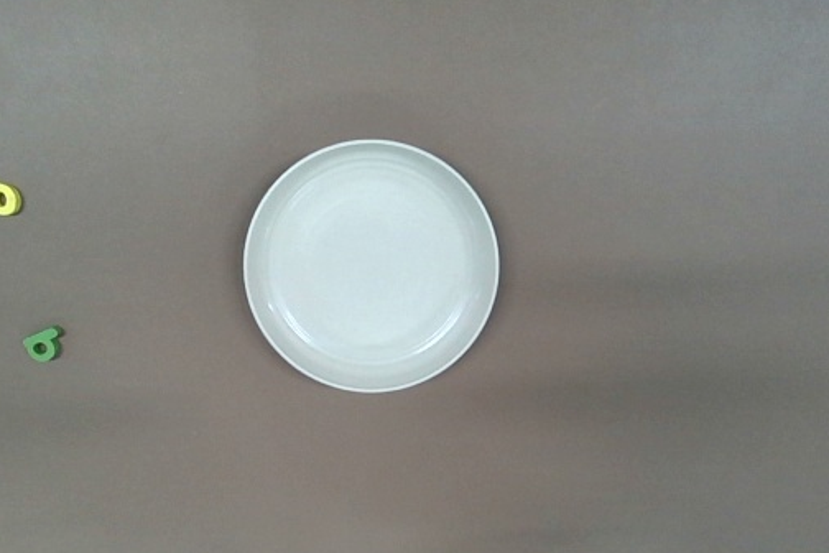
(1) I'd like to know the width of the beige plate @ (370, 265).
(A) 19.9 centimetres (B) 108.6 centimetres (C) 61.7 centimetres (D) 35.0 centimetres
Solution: A
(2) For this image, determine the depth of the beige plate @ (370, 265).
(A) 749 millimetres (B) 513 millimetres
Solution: B
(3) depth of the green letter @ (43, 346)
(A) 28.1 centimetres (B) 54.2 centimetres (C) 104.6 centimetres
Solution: B
